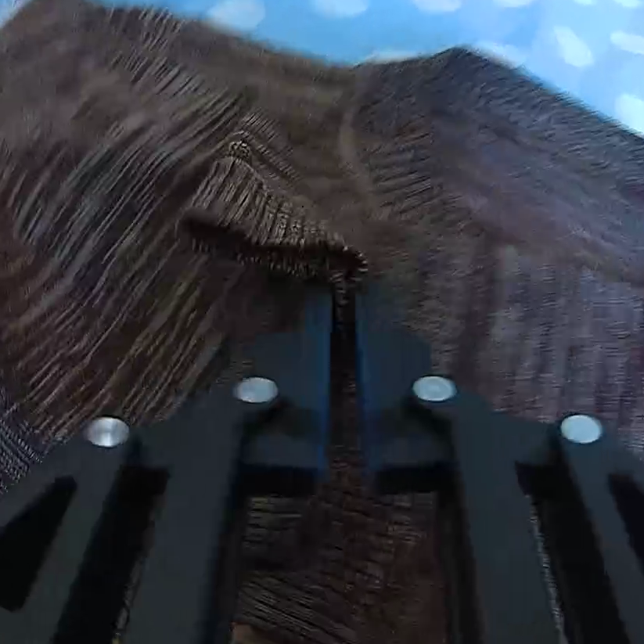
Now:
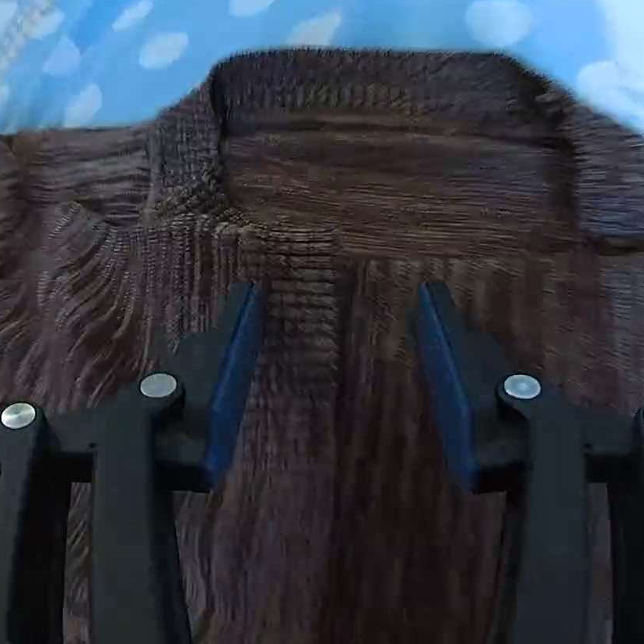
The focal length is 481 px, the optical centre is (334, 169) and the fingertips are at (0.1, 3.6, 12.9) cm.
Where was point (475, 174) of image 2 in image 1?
[622, 224]
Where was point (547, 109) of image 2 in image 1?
out of view
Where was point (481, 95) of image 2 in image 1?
[632, 168]
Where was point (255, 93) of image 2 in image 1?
[463, 87]
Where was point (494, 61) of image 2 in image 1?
out of view
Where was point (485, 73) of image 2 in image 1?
[641, 153]
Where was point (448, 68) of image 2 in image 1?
[616, 138]
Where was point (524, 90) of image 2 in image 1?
out of view
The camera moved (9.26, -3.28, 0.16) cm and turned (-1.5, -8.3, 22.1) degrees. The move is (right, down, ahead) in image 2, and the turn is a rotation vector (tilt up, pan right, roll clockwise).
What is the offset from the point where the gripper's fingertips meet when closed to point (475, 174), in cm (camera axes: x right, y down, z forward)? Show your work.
Same point in image 1: (622, 224)
Lens distortion: too large to triangulate
Depth ≈ 14.6 cm
Right of the camera = (x - centre x) * depth / focal length = (475 - 334) * 14.6 / 481 = 4.3 cm
Down from the camera = (y - centre y) * depth / focal length = (174 - 169) * 14.6 / 481 = 0.2 cm
From the fingertips = (right, down, depth) - fingertips = (4.3, 0.2, 14.6) - (0.1, 3.6, 12.9) = (4.2, -3.4, 1.7) cm
Between the fingers? no
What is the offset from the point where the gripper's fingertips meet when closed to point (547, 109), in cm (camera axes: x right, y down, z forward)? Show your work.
Same point in image 1: out of view, so can't triangulate
Depth ≈ 14.1 cm
Right of the camera ≈ 6.7 cm
Down from the camera ≈ -1.9 cm
From the fingertips = (right, down, depth) - fingertips = (6.7, -1.9, 14.1) - (0.1, 3.6, 12.9) = (6.6, -5.5, 1.2) cm
Between the fingers? no
